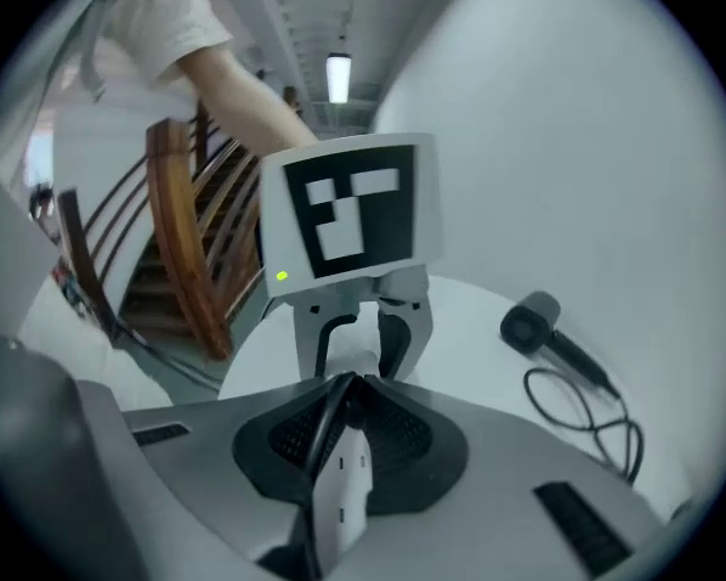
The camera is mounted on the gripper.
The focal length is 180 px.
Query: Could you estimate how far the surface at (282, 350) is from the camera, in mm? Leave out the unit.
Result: 212
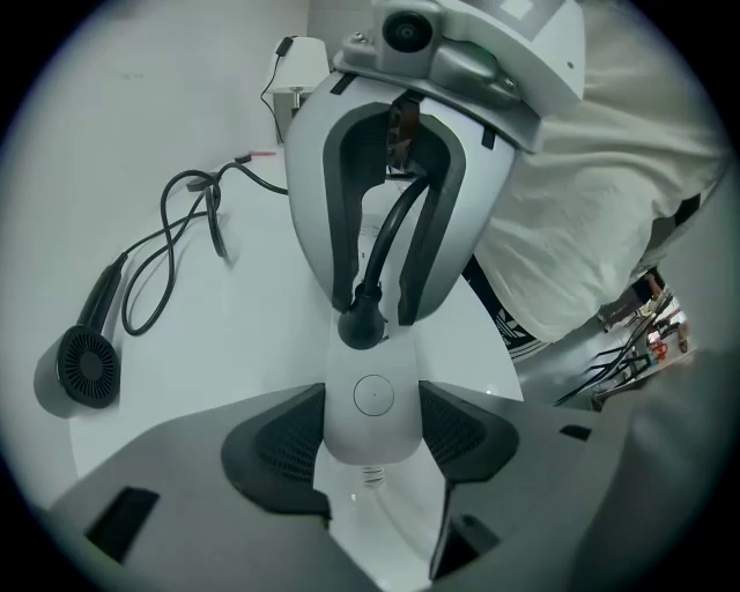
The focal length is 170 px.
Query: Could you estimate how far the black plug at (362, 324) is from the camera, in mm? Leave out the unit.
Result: 93
